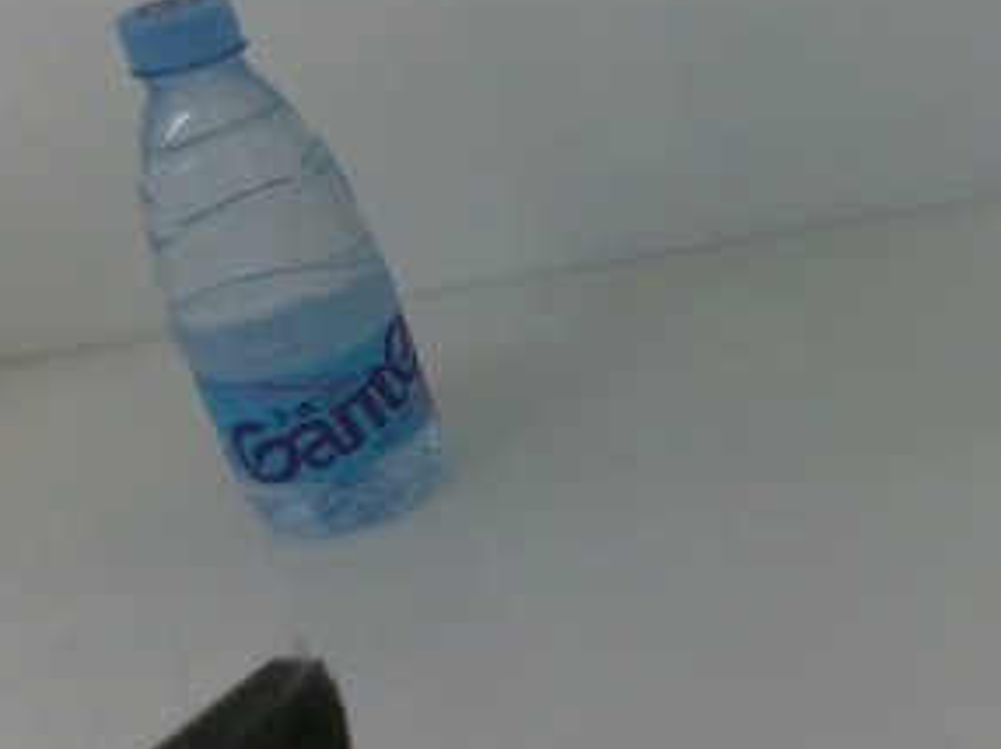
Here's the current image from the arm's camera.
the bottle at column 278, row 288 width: 0.063 meters
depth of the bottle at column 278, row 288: 0.466 meters
